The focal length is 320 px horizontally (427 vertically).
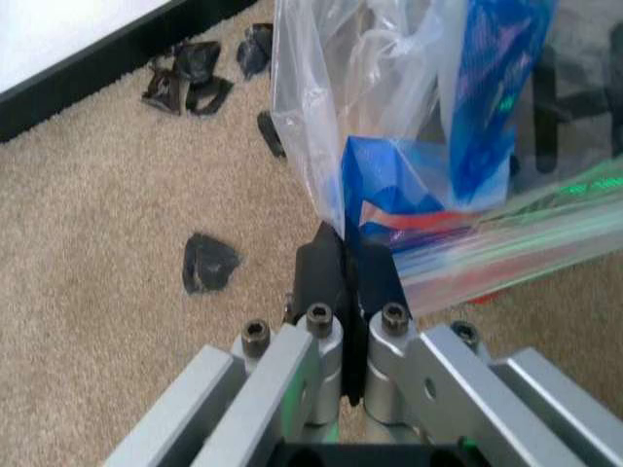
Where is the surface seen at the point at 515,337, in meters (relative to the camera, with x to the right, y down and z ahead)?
(0.198, 0.074, 0.303)

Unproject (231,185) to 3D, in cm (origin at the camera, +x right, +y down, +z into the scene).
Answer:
(-9.9, -4.7, 40.1)

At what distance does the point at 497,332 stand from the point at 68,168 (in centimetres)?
55.5

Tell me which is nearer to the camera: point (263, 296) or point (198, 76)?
point (263, 296)

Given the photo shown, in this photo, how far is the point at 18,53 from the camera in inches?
15.97

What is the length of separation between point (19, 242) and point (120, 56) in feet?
0.759

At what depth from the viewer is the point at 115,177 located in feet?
1.400

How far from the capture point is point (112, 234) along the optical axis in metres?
0.401

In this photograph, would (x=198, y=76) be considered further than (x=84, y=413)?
Yes

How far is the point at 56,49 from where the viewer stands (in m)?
0.420

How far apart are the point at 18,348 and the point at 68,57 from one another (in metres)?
0.290

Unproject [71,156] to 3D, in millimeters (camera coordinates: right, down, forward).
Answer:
(-338, -83, 446)

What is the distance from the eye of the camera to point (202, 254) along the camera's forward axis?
37.7 cm

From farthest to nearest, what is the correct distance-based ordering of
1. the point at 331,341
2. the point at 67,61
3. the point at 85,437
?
the point at 67,61, the point at 85,437, the point at 331,341

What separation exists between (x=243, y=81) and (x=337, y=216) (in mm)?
368

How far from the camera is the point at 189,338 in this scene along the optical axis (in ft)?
1.140

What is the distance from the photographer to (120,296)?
1.228ft

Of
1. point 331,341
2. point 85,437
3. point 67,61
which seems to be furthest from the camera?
point 67,61

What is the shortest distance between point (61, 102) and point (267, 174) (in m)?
0.331

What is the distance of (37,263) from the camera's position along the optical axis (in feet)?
1.316

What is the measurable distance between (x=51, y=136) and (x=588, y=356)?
68.6cm

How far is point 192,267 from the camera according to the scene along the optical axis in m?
0.374
